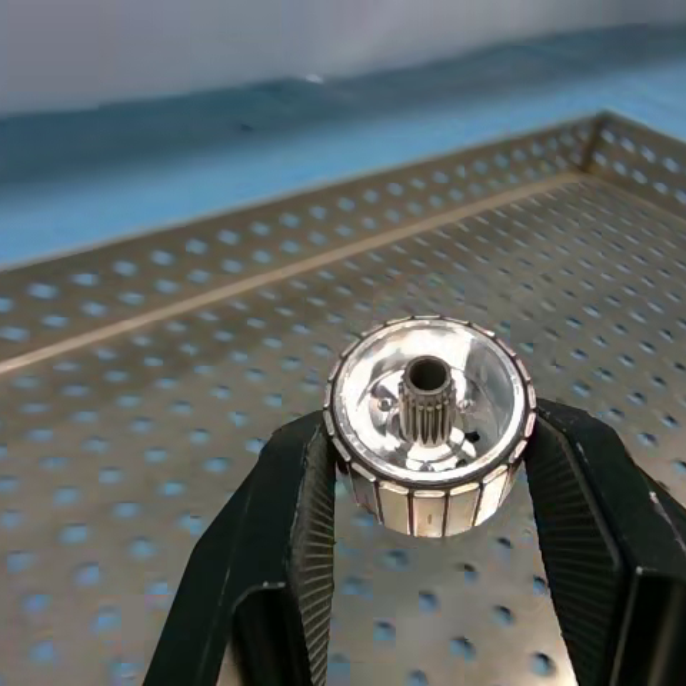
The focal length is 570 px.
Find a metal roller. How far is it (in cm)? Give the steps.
Location: (426, 428)
Endpoints: (392, 321), (478, 522)
Size in pixels = sqrt((478 - 392)**2 + (522 - 321)**2) = 219 px
True size ~ 4.0 cm
Depth = focal length * true size / size in pixels = 570 * 4.0 / 219 = 10.4 cm
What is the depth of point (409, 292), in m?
0.269
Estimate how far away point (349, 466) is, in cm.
9.7
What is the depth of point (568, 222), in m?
0.323
